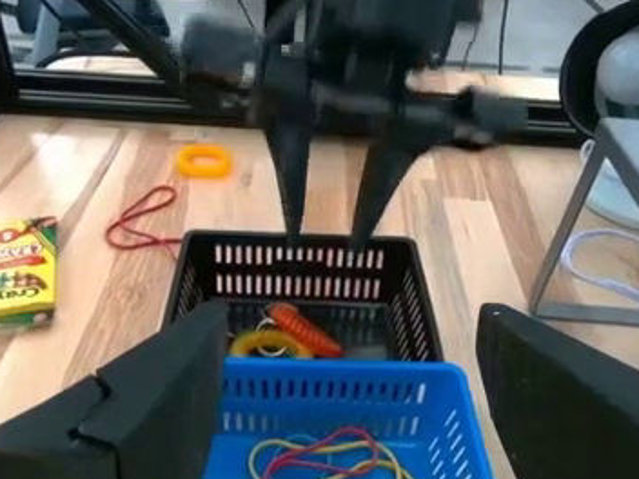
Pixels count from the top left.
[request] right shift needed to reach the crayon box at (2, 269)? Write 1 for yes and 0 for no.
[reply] 0
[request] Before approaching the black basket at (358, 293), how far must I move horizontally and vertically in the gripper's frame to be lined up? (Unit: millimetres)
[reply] You'd move 33mm right and 136mm down.
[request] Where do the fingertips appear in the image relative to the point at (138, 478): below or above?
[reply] In the image, the fingertips are above the point at (138, 478).
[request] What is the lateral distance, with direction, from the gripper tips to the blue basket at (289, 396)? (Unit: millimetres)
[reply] About 14mm left, I think.
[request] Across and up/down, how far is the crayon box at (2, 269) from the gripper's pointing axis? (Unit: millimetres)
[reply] Go 222mm left and 123mm down.
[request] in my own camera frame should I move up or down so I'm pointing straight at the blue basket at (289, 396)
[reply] Go down.
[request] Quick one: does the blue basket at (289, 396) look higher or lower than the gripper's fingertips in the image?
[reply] In the image, the blue basket at (289, 396) appears lower than the gripper's fingertips.
